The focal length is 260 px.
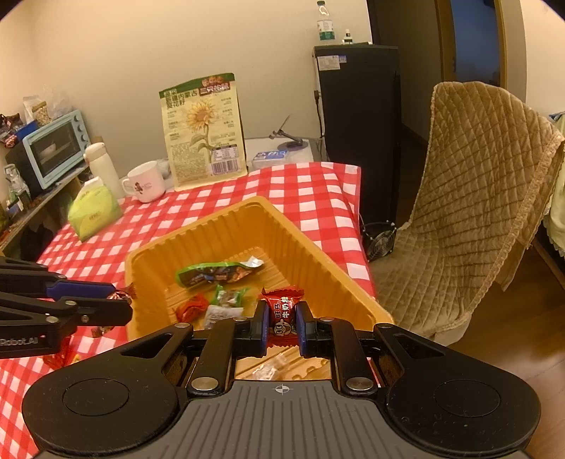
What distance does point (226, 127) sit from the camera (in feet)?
1.83

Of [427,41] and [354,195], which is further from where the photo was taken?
[427,41]

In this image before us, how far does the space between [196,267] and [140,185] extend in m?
0.37

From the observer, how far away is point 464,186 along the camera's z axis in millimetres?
550

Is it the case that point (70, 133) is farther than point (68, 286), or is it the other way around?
point (70, 133)

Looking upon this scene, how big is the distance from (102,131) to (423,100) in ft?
9.39

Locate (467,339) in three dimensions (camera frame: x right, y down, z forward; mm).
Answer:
(810, 418, 894)

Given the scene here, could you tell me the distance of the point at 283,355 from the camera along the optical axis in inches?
9.52

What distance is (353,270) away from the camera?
0.33 m

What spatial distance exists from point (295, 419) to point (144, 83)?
1.45m

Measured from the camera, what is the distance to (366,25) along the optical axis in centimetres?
81.3

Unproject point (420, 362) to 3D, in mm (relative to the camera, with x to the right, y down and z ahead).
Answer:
(38, 33, 61)

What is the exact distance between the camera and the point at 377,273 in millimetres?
739

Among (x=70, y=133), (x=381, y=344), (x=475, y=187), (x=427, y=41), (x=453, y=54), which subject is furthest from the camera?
(x=427, y=41)

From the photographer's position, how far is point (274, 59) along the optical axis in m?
0.97

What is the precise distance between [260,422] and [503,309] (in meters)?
1.45

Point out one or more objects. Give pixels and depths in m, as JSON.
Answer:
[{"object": "orange tray", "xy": [282, 226], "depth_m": 0.313}, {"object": "sunflower-seed bag", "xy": [203, 130], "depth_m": 0.561}, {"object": "green tissue pack", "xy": [93, 212], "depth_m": 0.507}, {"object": "small red candy", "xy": [282, 310], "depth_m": 0.126}, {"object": "quilted chair", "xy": [476, 212], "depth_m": 0.516}, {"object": "white mug", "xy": [144, 182], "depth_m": 0.557}]

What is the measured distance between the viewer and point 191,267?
0.32 m
